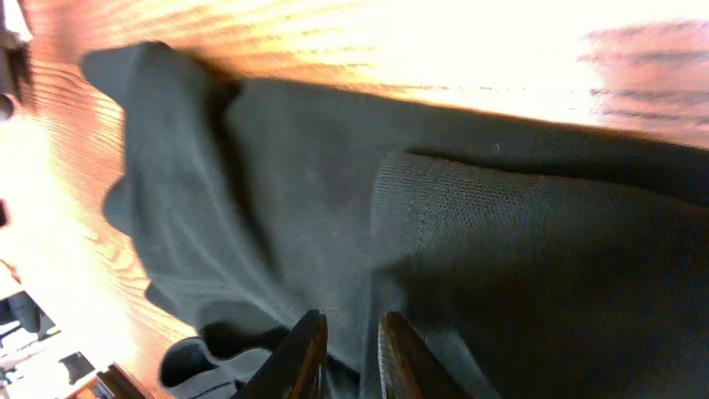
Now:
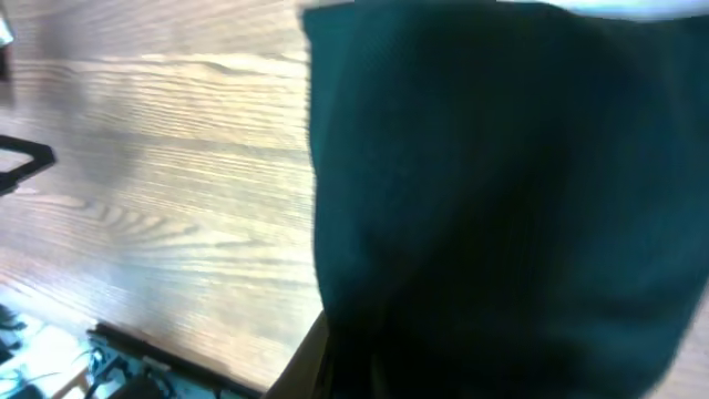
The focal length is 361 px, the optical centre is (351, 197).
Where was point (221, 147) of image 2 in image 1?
hidden
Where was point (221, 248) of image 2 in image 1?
hidden
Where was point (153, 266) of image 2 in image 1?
[159, 332]
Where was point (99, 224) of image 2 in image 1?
[109, 264]
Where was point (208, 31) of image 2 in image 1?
[235, 39]
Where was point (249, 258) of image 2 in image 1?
hidden
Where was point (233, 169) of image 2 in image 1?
hidden
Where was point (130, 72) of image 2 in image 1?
hidden
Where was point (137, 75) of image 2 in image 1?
hidden
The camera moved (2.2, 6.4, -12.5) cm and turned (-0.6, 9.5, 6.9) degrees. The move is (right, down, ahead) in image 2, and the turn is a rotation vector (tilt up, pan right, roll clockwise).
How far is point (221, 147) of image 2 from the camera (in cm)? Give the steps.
Same point in image 1: hidden, so can't triangulate
Depth by eye ≈ 31.8 cm
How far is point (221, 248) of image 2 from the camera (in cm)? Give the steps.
Same point in image 1: hidden, so can't triangulate
Depth by eye ≈ 36.3 cm
